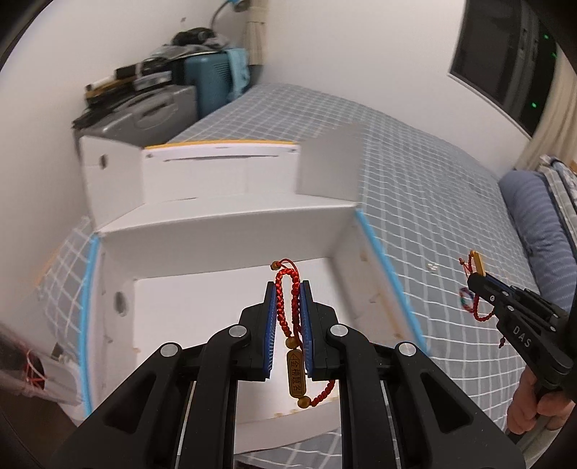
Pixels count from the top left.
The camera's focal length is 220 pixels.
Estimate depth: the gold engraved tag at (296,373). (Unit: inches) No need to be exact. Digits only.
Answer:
4
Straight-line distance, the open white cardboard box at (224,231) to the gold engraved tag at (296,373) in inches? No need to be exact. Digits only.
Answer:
7
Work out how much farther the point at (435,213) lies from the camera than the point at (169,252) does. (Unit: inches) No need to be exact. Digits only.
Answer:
12
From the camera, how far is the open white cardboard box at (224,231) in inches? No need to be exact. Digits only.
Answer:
10
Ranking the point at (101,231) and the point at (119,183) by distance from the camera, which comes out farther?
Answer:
point at (119,183)
